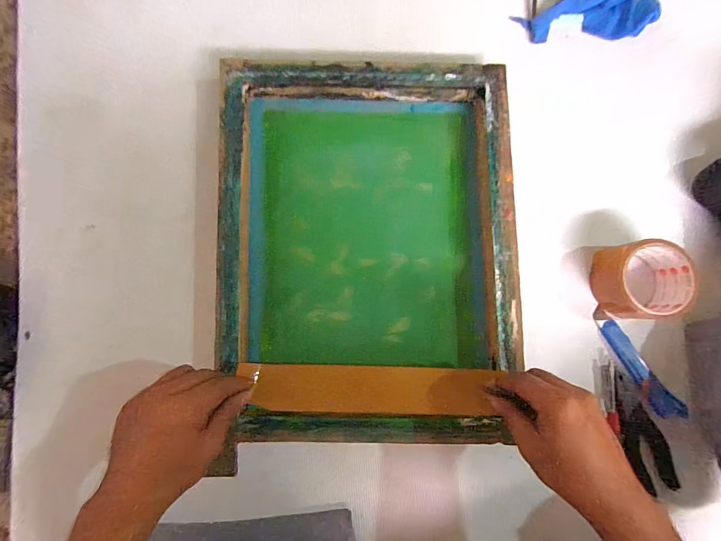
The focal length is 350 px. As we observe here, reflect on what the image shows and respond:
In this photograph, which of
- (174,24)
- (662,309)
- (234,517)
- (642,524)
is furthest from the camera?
(174,24)

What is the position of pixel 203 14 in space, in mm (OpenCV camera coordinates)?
(-207, -337, 456)

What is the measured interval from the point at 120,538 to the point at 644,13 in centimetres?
78.8

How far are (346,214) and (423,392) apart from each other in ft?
0.770

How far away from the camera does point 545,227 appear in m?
0.456

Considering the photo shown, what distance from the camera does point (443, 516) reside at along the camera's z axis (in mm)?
411

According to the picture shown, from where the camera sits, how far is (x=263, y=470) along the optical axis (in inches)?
15.42

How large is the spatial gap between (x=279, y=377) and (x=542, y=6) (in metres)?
0.579

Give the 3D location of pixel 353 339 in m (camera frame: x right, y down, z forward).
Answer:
(-0.009, 0.083, 0.422)

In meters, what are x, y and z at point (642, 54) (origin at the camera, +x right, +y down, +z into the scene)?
(0.370, -0.283, 0.454)

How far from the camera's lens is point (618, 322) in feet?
1.429

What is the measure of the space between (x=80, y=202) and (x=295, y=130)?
0.940 ft

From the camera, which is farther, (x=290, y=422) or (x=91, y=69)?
(x=91, y=69)

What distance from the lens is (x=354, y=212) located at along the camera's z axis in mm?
450

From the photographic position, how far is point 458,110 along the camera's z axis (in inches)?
17.61

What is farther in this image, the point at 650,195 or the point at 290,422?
the point at 650,195

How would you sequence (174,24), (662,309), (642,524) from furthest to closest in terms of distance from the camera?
(174,24) > (662,309) > (642,524)

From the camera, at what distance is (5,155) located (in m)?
0.487

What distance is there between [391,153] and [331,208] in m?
0.108

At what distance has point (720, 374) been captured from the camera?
0.387 meters

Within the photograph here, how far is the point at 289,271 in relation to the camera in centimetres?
42.5

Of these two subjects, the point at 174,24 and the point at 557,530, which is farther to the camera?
the point at 174,24

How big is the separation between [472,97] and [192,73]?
35.8cm
